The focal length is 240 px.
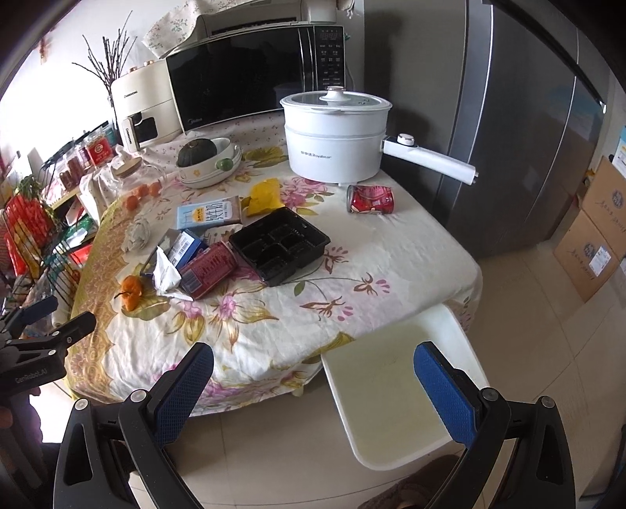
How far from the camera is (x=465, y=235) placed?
0.570m

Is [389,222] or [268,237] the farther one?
[389,222]

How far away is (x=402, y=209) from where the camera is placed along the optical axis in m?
0.436

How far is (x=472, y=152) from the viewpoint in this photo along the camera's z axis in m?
0.365

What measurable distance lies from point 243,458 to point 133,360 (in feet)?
1.178

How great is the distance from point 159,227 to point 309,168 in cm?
35.0

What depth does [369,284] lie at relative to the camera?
33.0cm

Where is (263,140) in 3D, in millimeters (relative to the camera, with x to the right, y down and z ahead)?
(-152, -398, 620)

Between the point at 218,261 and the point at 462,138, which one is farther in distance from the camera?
the point at 462,138

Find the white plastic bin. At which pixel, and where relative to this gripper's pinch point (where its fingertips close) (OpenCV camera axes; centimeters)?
[394,396], offset (16.4, 21.1, 30.3)

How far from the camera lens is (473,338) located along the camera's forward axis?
22.18 inches

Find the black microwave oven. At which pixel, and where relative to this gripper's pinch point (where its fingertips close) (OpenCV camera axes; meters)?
[243,74], offset (-0.178, -0.533, 0.291)

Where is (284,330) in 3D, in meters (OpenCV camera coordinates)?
(-0.037, 0.067, 0.291)

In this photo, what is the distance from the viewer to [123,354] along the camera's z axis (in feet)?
0.882

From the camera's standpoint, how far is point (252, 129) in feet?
1.882

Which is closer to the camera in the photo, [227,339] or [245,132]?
[227,339]

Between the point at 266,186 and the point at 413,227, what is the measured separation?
298 mm

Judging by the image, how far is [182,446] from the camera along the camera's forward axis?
1.416ft

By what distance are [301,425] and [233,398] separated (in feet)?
0.734
